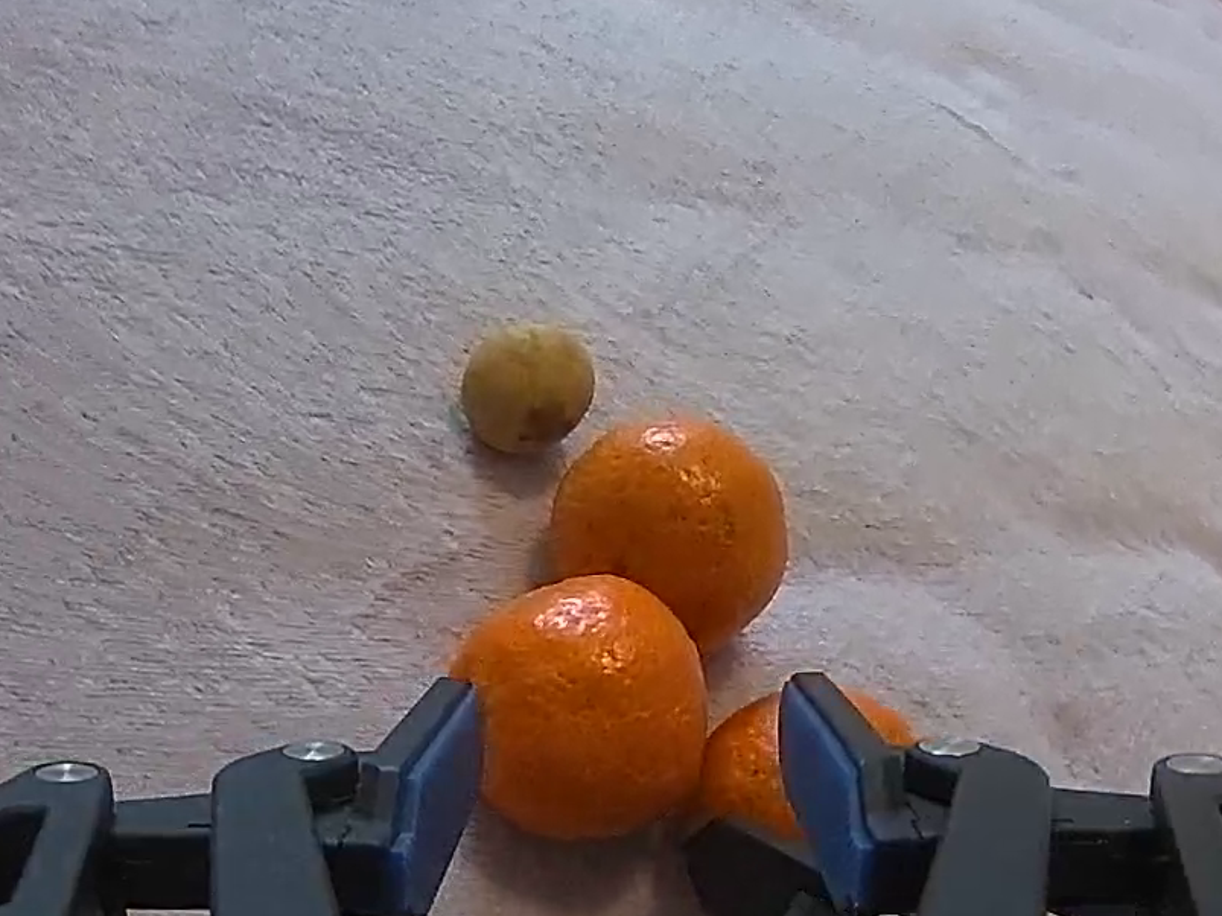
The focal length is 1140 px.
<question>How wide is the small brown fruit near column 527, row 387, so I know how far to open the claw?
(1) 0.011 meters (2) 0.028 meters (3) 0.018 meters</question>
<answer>2</answer>
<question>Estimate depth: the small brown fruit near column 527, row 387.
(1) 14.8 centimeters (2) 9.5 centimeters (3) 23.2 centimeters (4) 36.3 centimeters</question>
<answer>3</answer>
